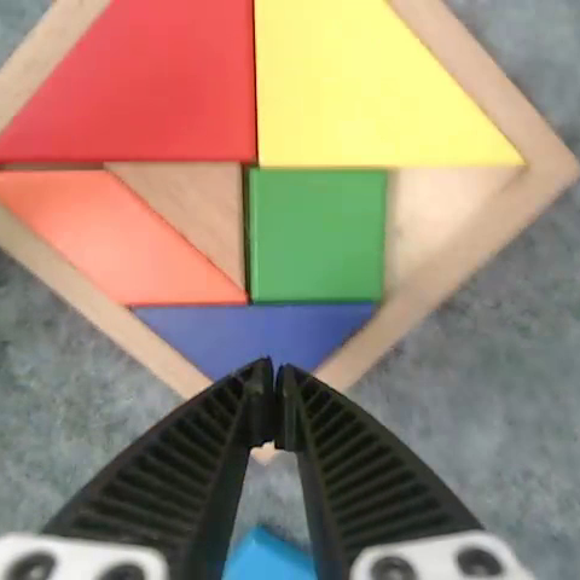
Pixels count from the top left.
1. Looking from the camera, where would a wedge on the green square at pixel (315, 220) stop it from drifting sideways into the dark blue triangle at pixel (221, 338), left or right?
left
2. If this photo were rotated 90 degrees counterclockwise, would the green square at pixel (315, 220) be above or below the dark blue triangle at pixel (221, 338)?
above
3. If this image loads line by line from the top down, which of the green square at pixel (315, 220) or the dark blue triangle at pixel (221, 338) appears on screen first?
the green square
